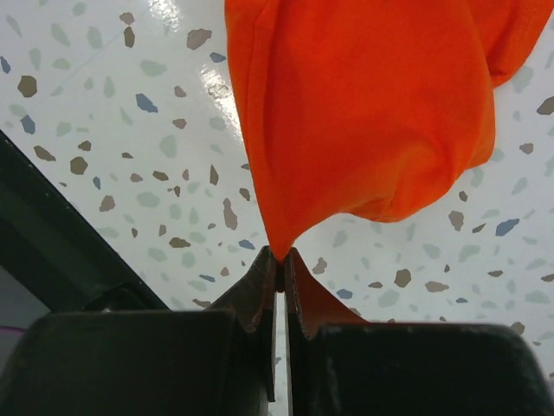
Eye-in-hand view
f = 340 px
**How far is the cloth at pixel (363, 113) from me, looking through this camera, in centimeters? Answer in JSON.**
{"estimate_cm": 24}

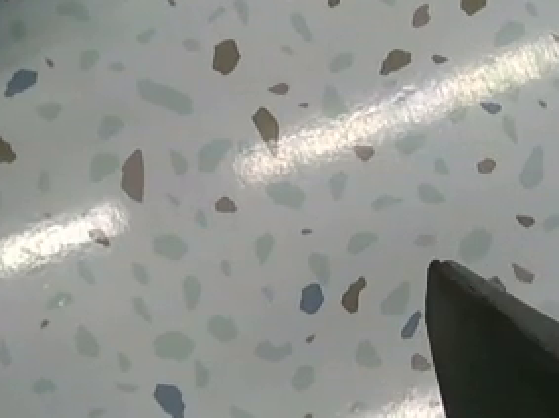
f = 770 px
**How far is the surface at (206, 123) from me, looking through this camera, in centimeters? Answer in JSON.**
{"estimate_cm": 40}

